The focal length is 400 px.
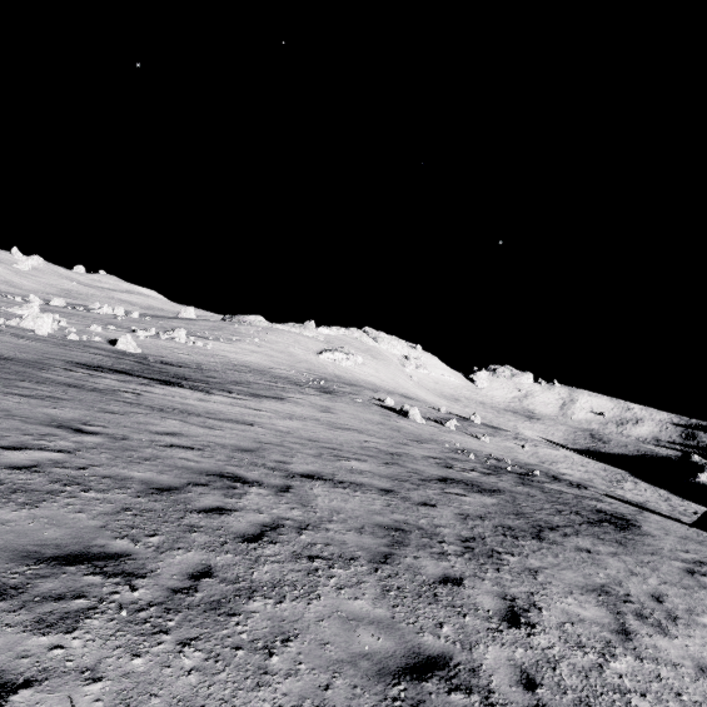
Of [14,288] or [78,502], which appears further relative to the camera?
[14,288]

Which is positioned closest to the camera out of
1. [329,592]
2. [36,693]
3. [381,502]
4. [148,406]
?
[36,693]

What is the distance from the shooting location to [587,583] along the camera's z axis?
803 centimetres

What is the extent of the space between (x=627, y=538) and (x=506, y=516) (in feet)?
15.0

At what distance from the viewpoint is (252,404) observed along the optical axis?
67.3ft

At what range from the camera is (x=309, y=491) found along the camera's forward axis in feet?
30.5

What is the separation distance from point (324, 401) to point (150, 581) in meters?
27.4

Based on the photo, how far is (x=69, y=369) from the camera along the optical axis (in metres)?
17.1

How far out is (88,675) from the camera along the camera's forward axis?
332cm

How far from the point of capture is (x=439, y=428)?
35.3m

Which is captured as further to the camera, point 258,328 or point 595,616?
point 258,328

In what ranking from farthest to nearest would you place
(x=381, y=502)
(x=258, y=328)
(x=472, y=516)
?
1. (x=258, y=328)
2. (x=472, y=516)
3. (x=381, y=502)

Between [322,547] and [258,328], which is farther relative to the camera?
[258,328]

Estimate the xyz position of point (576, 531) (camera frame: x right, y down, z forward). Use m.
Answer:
(6.73, 5.41, 11.81)

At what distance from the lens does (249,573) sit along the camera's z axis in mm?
5316

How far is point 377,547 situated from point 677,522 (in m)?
19.8

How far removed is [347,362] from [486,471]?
5912 cm

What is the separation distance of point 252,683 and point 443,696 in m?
1.94

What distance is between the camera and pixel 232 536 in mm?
6214

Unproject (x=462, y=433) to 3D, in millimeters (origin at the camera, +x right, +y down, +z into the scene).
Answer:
(10201, 7635, 36959)

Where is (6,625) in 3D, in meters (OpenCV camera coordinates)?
(-3.08, 2.43, 3.62)

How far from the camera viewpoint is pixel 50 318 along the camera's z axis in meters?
29.8

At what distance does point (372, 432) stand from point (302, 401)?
803 cm
